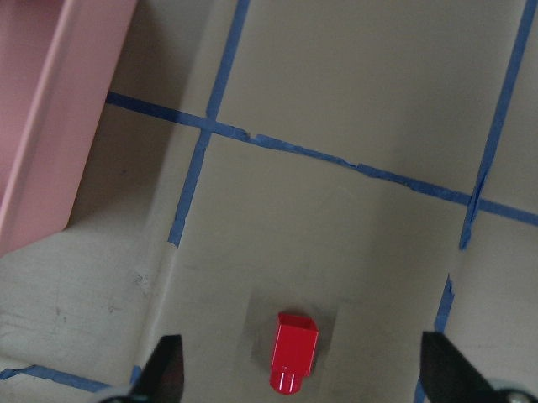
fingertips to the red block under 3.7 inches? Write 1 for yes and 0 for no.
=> 0
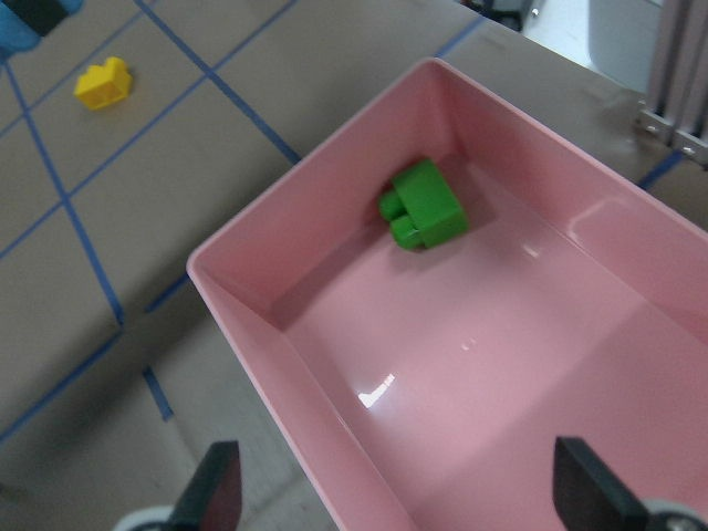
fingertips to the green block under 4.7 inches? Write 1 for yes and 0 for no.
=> 0
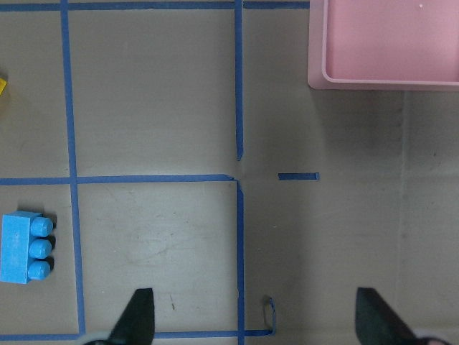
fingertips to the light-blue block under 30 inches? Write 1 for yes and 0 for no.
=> 1
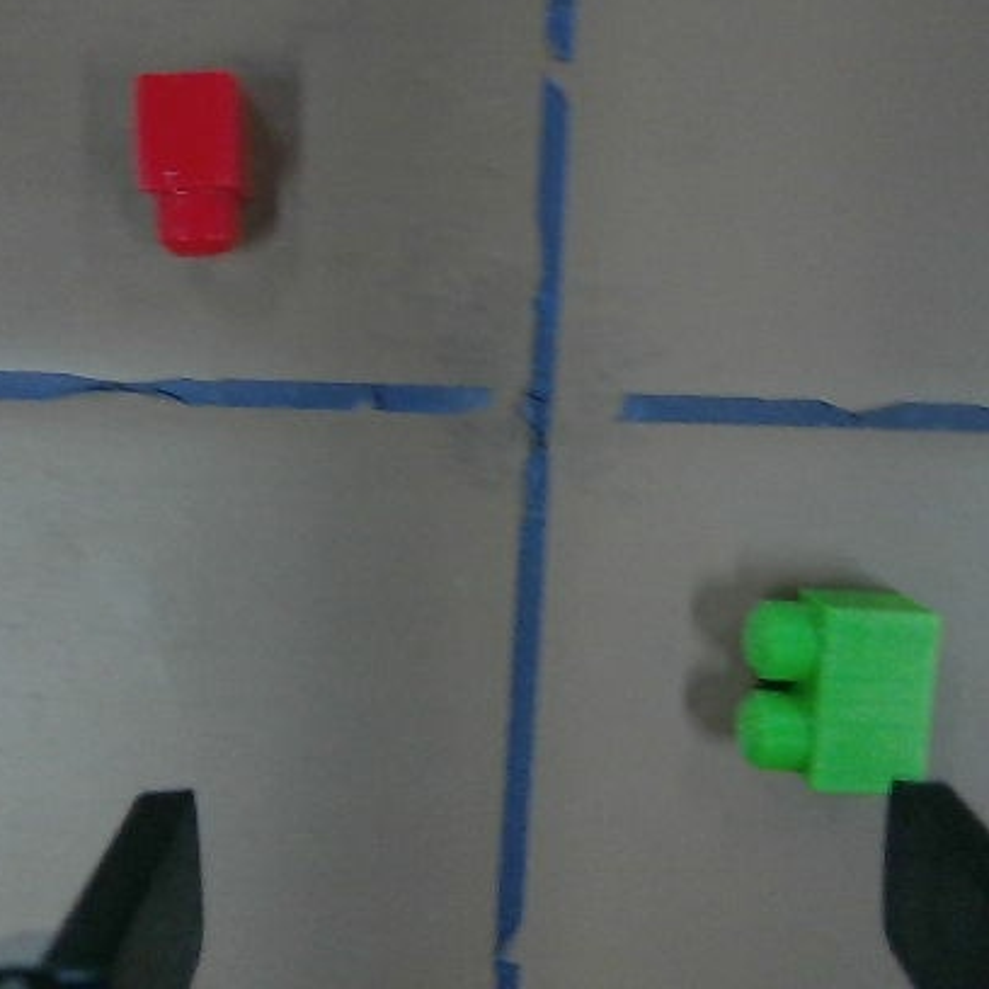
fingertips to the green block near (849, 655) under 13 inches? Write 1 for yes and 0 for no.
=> 1
